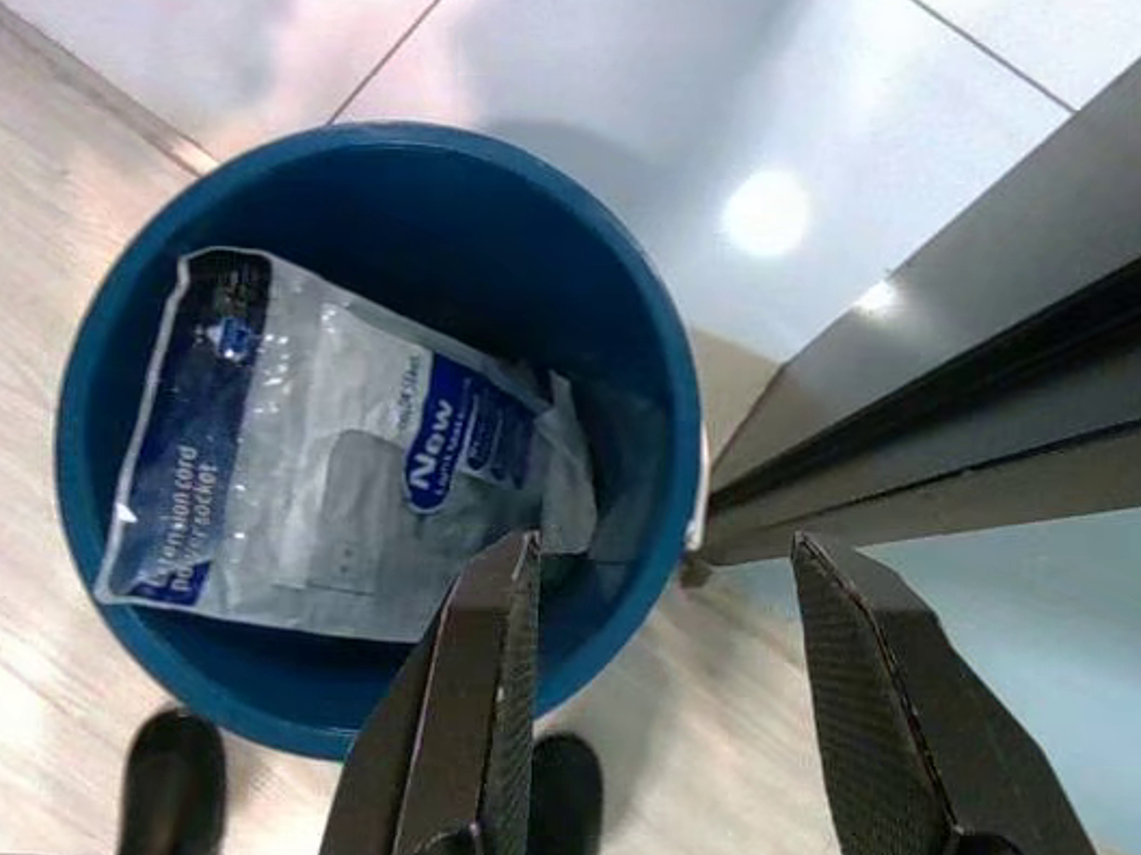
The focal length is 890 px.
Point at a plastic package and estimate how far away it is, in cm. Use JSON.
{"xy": [329, 454], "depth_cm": 46.6}
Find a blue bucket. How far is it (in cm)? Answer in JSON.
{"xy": [439, 186], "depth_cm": 45.8}
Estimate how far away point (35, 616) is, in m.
0.649
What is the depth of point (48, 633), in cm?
64.8
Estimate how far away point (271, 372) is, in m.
0.443
